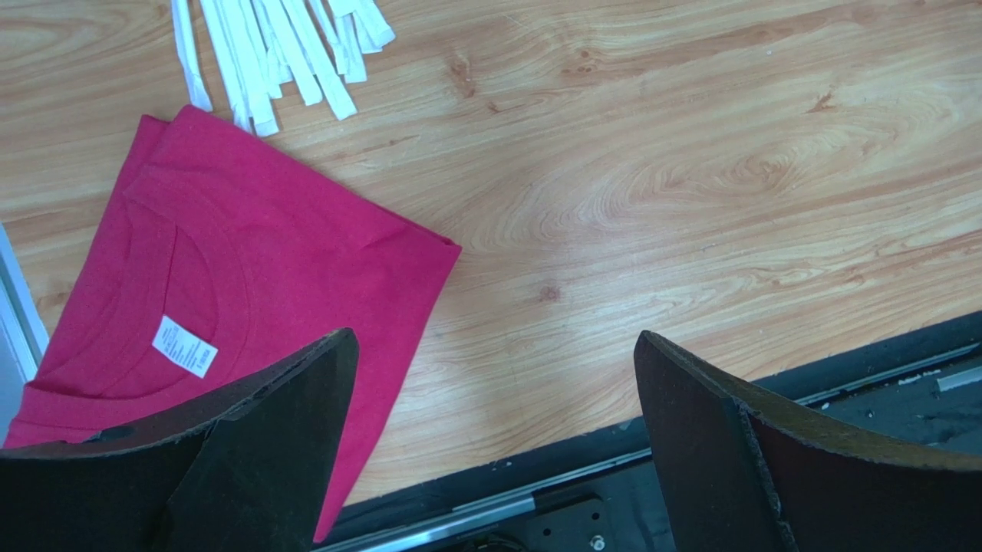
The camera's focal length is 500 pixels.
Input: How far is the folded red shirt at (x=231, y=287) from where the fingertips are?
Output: Around 25.5 centimeters to the folded red shirt at (x=231, y=287).
